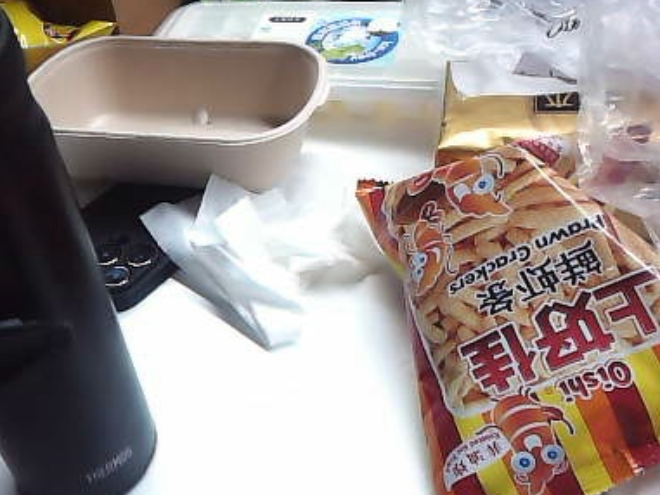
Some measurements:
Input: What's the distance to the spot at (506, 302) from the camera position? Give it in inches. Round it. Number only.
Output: 13
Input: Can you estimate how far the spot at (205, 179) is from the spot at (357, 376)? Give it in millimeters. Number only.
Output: 156
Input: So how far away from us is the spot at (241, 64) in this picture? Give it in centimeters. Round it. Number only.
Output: 51
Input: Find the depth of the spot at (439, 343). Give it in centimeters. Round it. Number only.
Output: 34
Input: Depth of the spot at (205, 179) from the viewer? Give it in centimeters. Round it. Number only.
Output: 46
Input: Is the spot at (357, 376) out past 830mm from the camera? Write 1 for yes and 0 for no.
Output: 0
